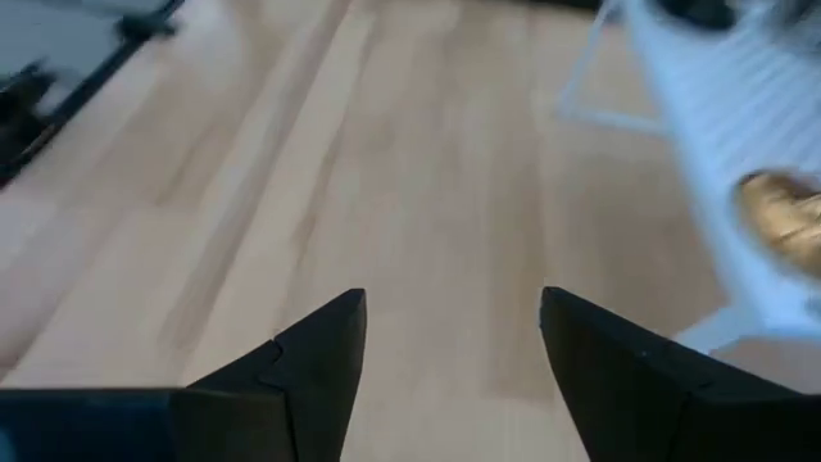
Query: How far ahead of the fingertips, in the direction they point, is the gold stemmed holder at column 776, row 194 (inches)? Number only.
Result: 3.6
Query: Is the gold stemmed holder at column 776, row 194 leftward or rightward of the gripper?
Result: right
